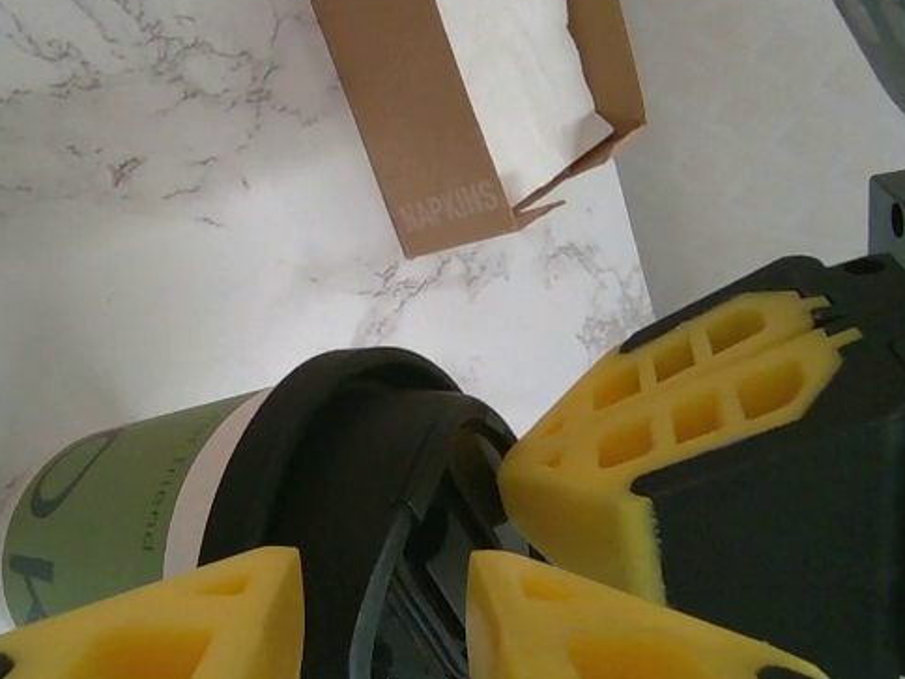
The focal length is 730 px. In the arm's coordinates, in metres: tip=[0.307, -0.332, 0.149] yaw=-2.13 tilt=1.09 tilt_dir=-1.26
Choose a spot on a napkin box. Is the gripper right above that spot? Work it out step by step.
Napkin box: at (414, 118)
Going straight down, the gripper lands at: (107, 562)
Gap right in the image ≈ 0.138 m
Gap up in the image ≈ 0.171 m
Image right, in the arm's axes = (cos(yaw), sin(yaw)) = (cos(-2.13), sin(-2.13)) = (-0.531, -0.848)
Image up, in the arm's axes = (-sin(yaw), cos(yaw)) = (0.848, -0.531)
Move = gap right · image right + gap up · image up = 0.138 · (-0.531, -0.848) + 0.171 · (0.848, -0.531) = (0.072, -0.208) m
Goal = tip + move = (0.307, -0.332) + (0.072, -0.208) = (0.379, -0.540) m
Distance to move = √(0.072² + (-0.208)²) = 0.220 m
Lined up (within 0.02 m)? 0.220 ≥ 0.02, so no
